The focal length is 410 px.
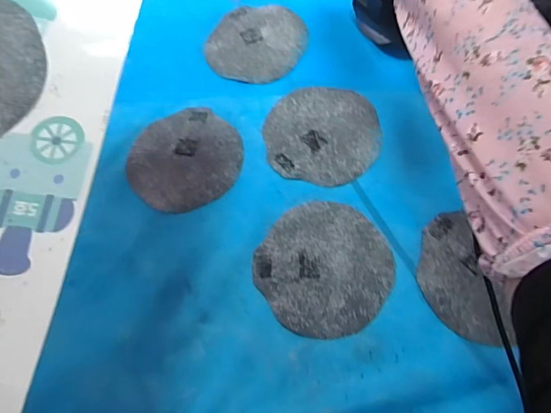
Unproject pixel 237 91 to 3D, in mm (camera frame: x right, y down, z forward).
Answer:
(-53, -159, 564)

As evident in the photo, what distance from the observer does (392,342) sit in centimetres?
41.2

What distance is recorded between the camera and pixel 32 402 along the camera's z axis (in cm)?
41.5

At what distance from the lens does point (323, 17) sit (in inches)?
23.57

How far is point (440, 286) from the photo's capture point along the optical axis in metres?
0.429

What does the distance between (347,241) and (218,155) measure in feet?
0.643

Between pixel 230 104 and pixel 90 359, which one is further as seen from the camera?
pixel 230 104

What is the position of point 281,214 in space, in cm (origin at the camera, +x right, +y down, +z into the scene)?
(0.7, 0.9, 47.8)

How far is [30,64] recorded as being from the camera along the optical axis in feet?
1.103

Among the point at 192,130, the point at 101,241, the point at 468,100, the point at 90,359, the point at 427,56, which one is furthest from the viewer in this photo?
the point at 192,130

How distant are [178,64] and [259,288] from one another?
34.6cm

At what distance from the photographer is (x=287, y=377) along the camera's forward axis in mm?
408

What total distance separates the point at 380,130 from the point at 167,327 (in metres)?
0.345

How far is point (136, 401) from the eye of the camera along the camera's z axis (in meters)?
0.414

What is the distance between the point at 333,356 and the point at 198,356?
14.0cm

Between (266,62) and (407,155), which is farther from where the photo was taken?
(266,62)

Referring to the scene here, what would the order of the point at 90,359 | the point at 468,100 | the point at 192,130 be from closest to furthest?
the point at 468,100, the point at 90,359, the point at 192,130

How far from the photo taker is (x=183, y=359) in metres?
0.428

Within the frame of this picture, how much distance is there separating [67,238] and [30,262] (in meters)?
0.030

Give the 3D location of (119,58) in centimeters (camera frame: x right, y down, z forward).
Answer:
(-13.1, -12.4, 34.2)

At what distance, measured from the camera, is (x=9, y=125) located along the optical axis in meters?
0.323

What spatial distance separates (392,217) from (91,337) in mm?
355

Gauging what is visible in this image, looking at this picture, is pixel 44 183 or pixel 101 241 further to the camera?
pixel 101 241
